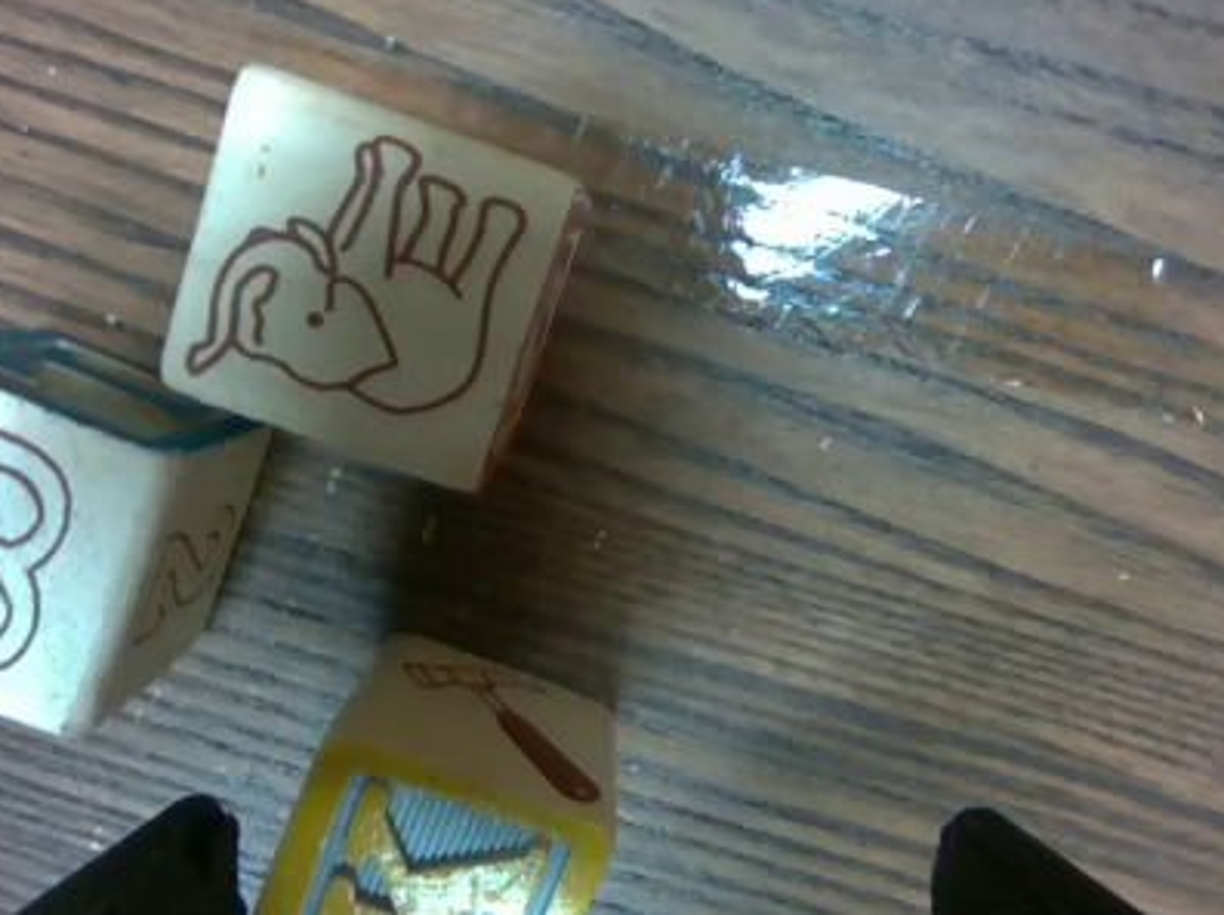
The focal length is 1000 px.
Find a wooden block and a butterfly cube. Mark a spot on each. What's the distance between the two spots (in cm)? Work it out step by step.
Wooden block: pixel (35, 503), depth ~ 9.1 cm
Butterfly cube: pixel (445, 848), depth ~ 9.7 cm
Gap across the image ~ 5.0 cm
Depth gap = 9.7 - 9.1 = 0.6 cm
Total distance = sqrt(gap across the image**2 + depth gap**2) = sqrt(5.0**2 + 0.6**2) = 5.0 cm
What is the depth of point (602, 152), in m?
0.11
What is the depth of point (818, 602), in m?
0.12
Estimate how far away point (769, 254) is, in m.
0.12
